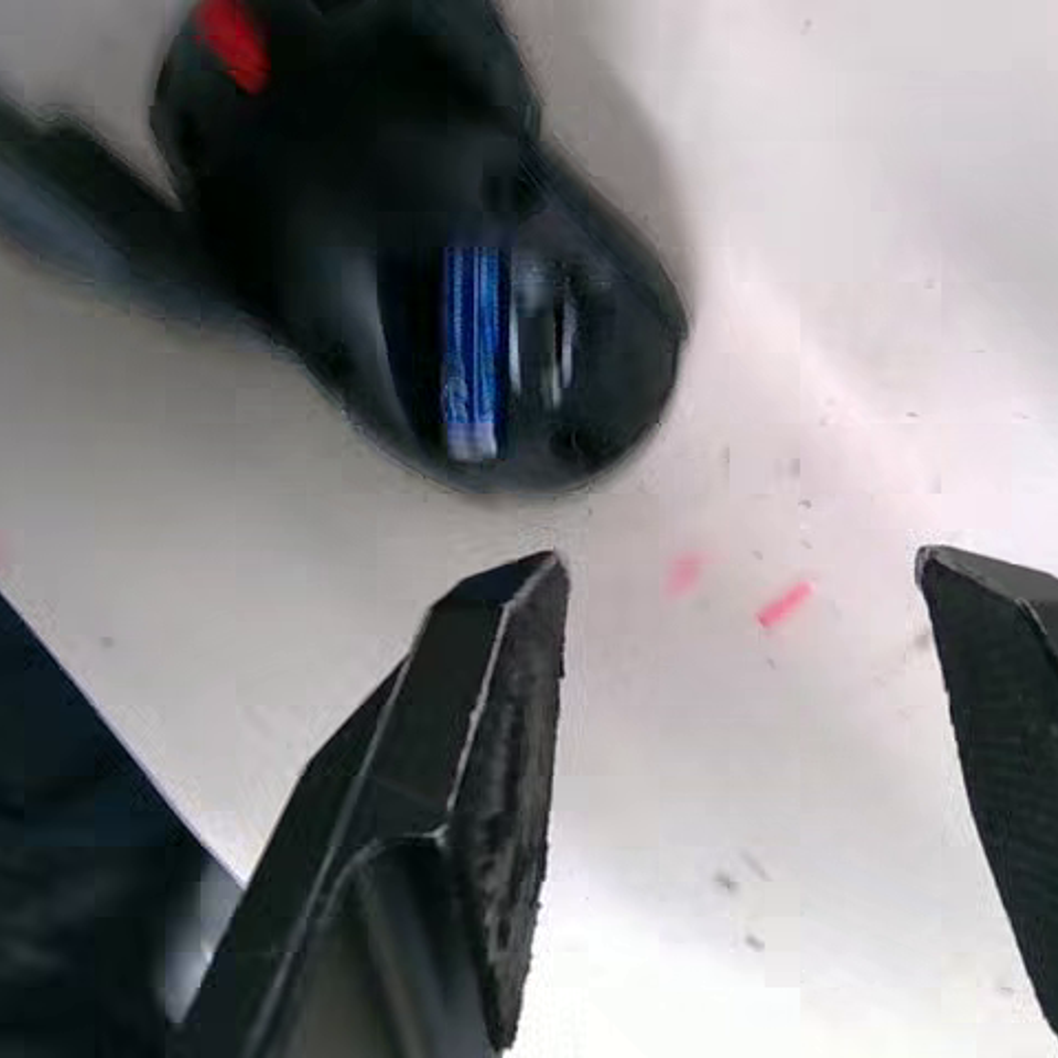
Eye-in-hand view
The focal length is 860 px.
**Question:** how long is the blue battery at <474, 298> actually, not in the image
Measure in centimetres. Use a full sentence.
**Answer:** The overall length of the blue battery at <474, 298> works out to 3.7 centimetres.

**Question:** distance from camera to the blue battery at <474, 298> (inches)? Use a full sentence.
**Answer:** The blue battery at <474, 298> has a depth from the camera of 5.5 inches.

